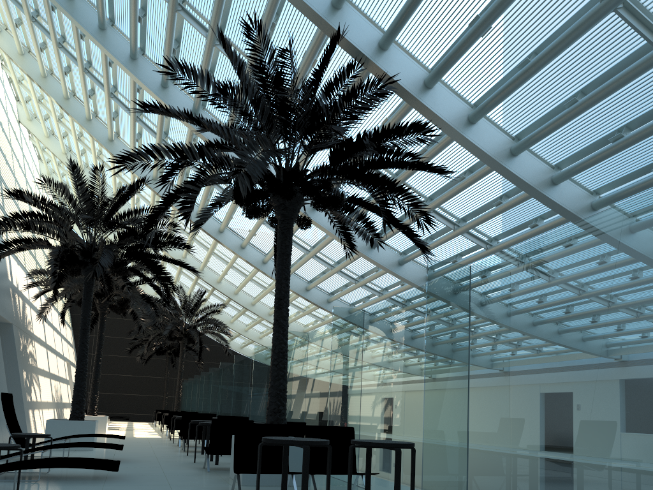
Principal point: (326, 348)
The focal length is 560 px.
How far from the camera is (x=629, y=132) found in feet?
28.5

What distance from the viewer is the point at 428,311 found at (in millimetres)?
5617

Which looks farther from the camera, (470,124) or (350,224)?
(350,224)

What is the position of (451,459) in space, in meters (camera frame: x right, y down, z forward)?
(1.25, 1.10, 5.54)

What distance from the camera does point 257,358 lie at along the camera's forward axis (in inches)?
538

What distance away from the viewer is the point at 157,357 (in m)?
37.1

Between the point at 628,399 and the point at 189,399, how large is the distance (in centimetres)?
2750

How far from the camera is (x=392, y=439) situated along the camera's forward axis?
7233 millimetres

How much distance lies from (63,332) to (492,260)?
94.6 feet

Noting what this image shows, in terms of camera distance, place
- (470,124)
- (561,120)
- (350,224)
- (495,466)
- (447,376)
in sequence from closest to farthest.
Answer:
(495,466), (447,376), (561,120), (470,124), (350,224)

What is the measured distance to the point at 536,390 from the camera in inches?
186

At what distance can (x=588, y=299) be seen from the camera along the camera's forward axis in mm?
4263

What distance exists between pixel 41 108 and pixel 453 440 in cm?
2327

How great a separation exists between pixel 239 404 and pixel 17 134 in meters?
16.2

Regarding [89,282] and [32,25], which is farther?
[32,25]

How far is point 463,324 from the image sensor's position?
5.74 meters

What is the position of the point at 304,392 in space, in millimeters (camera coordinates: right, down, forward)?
(-436, 863, 11020)

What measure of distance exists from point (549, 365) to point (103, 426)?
1632cm

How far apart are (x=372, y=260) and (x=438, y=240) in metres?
2.38

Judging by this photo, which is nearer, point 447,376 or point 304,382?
point 447,376

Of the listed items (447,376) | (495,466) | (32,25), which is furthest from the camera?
(32,25)

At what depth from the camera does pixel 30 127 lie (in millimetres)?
24142

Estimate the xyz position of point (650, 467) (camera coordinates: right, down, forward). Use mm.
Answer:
(2119, 782, 3641)
